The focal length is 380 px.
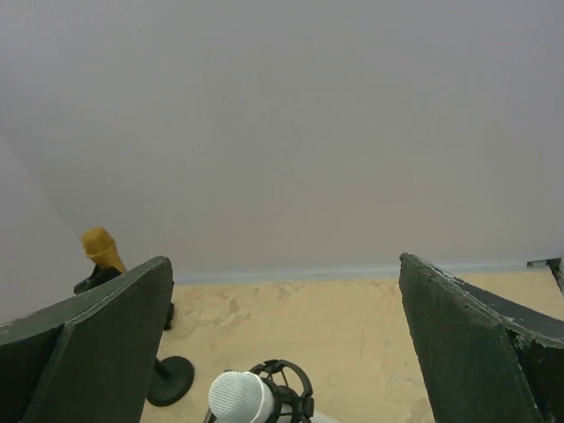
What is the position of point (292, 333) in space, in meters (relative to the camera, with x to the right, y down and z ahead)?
(0.022, 0.267, 0.833)

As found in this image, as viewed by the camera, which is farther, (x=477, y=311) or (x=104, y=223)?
(x=104, y=223)

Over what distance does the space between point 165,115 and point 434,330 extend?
0.76 metres

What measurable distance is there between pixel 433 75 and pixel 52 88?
0.74 m

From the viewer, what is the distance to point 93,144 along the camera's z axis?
863mm

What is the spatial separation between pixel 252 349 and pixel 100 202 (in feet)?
1.74

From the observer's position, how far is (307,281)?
948 millimetres

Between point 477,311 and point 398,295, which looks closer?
point 477,311

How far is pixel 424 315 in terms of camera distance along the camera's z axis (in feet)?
0.39

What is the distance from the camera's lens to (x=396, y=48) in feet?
2.02

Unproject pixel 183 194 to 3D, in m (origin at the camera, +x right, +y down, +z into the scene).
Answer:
(-0.230, -0.040, 0.898)

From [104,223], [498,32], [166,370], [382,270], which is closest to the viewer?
[498,32]

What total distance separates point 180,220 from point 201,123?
283 mm

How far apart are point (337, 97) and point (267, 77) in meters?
0.13

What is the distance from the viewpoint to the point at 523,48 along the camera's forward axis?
582 mm

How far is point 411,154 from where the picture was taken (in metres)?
0.72

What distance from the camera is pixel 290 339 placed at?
82.1cm

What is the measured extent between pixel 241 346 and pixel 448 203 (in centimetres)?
53.8

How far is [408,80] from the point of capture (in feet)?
2.11

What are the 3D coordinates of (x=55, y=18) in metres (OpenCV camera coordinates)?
(-0.413, -0.352, 0.701)

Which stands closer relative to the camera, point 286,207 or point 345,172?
point 345,172

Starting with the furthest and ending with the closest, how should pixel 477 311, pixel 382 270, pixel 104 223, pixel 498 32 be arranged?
pixel 104 223 > pixel 382 270 > pixel 498 32 > pixel 477 311

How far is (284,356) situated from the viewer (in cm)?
79.2
